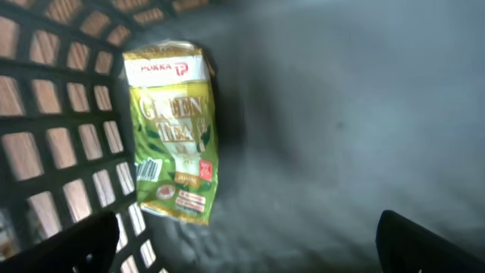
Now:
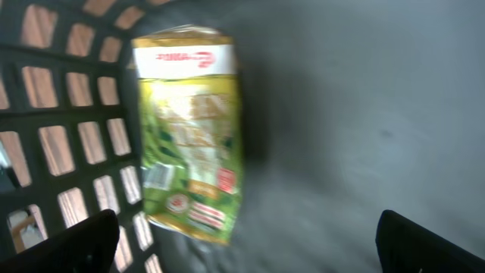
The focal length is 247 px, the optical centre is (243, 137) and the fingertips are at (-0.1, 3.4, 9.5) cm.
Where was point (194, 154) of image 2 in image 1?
[177, 148]
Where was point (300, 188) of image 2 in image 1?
[272, 174]
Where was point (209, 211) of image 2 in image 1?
[192, 198]
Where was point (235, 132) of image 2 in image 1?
[210, 128]
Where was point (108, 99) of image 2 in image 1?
[103, 105]
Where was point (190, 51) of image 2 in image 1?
[169, 62]
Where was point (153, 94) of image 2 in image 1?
[141, 98]
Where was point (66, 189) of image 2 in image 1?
[70, 180]
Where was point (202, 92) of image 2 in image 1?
[181, 95]
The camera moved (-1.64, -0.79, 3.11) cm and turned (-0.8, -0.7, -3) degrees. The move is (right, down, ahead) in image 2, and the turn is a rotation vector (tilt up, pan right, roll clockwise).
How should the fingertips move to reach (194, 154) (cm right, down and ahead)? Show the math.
In image 1: (177, 148)
Lens distortion: small
Corrected for the turn = (177, 148) rotated by (0.8, 0.7, 3) degrees = (180, 141)
Disparity in x = 180 - 194 = -14 px
Pixels from centre = 180 - 243 = -63 px
Depth = (focal length · move right - pixels from centre · move ahead) / disparity = (247 · (-1.64) - (-63) · 3.11) / (-14) = (-405.08 - (-195.93)) / (-14) = -209.15 / (-14) = 14.9 cm
Right of the camera = (x - centre x) · depth / focal length = (194 - 243) · 14.9 / 247 = -3.0 cm
Down from the camera = (y - centre y) · depth / focal length = (154 - 137) · 14.9 / 247 = 1.0 cm
Offset = (right, down, depth) - fingertips = (-3.0, 1.0, 14.9) - (-0.1, 3.4, 9.5) = (-2.9, -2.4, 5.4) cm
Is that point where the fingertips would close? no
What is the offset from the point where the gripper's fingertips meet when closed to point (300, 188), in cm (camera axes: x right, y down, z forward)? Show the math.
In image 1: (272, 174)
Lens distortion: small
Corrected for the turn = (272, 174) rotated by (0.8, 0.7, 3) degrees = (273, 172)
Disparity in x = 273 - 300 = -27 px
Pixels from centre = 273 - 243 = 30 px
Depth = (focal length · move right - pixels from centre · move ahead) / disparity = (247 · (-1.64) - 30 · 3.11) / (-27) = (-405.08 - 93.3) / (-27) = -498.38 / (-27) = 18.5 cm
Right of the camera = (x - centre x) · depth / focal length = (300 - 243) · 18.5 / 247 = 4.3 cm
Down from the camera = (y - centre y) · depth / focal length = (188 - 137) · 18.5 / 247 = 3.8 cm
Offset = (right, down, depth) - fingertips = (4.3, 3.8, 18.5) - (-0.1, 3.4, 9.5) = (4.4, 0.4, 9.0) cm
Is that point where the fingertips would close? no
